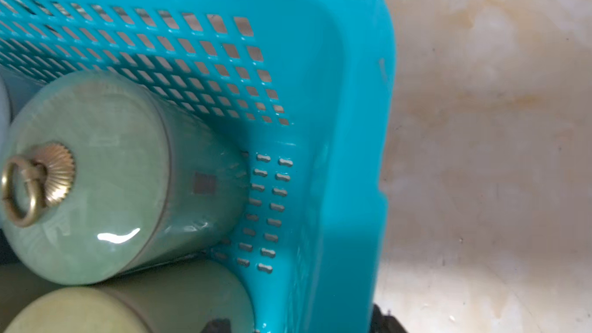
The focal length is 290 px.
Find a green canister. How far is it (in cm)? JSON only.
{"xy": [122, 187], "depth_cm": 10.8}
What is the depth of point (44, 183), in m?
0.106
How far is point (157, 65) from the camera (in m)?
0.142
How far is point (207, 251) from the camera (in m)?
0.189
